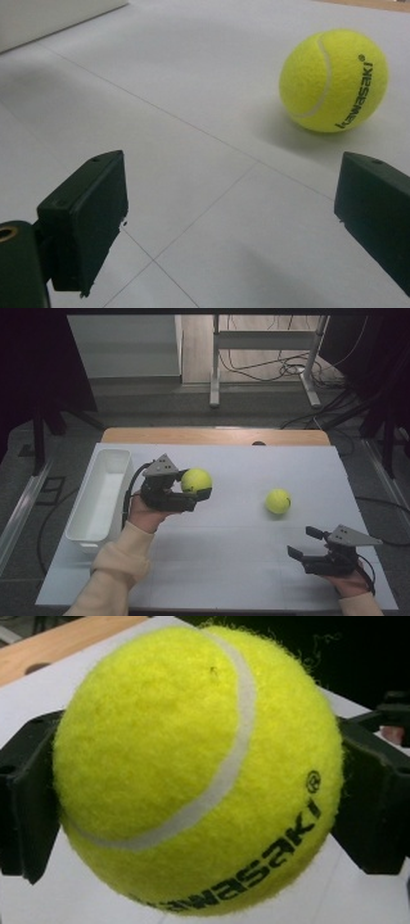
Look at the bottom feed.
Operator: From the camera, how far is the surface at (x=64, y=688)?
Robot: 39.7 centimeters
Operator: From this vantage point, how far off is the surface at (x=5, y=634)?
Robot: 158.0 centimeters
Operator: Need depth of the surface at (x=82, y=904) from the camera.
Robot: 23.7 centimeters
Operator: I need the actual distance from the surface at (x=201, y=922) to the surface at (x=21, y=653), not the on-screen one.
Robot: 42.8 centimeters
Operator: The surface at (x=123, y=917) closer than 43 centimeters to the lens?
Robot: yes
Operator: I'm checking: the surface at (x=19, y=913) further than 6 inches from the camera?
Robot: yes
